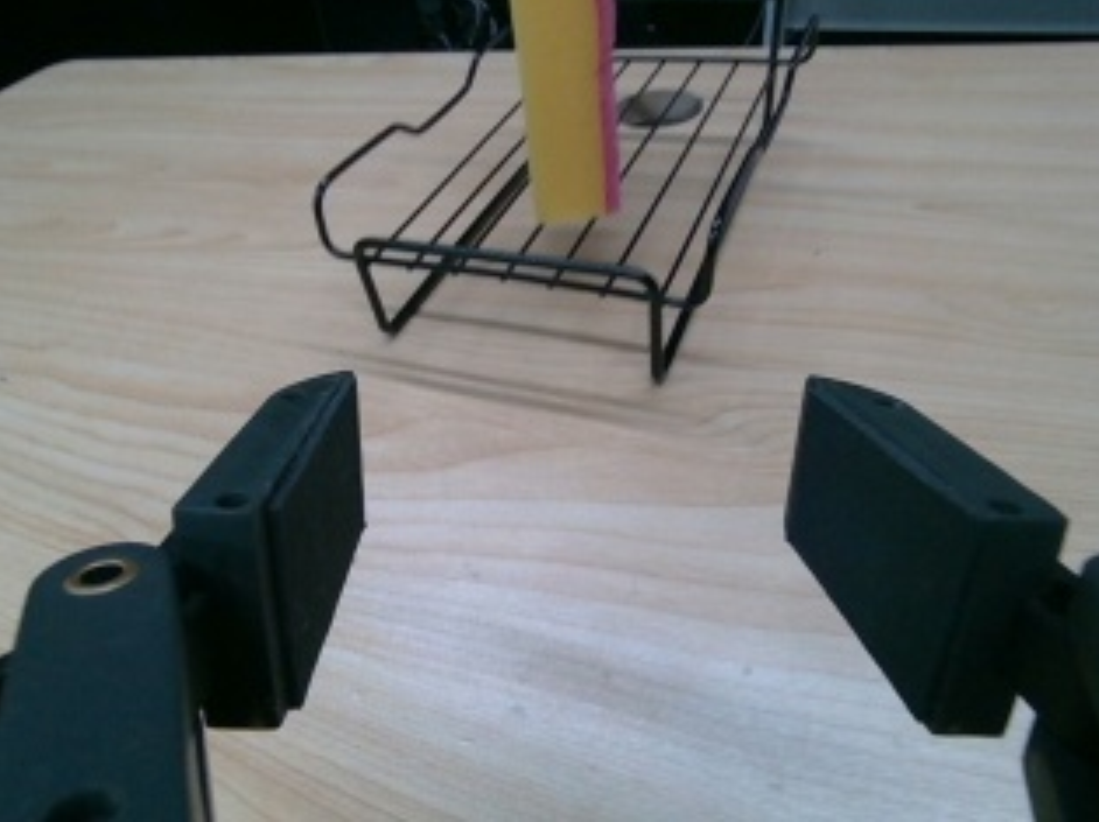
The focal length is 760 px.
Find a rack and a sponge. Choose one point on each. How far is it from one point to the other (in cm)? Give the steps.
Rack: pixel (701, 110), depth ~ 40.2 cm
Sponge: pixel (582, 33), depth ~ 22.7 cm
Gap across the image ~ 9.0 cm
Depth gap = 40.2 - 22.7 = 17.5 cm
Distance = sqrt(gap across the image**2 + depth gap**2) = sqrt(9.0**2 + 17.5**2) = 19.7 cm
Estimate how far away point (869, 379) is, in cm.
24.2
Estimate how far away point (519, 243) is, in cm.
33.4
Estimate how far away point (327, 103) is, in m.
0.492
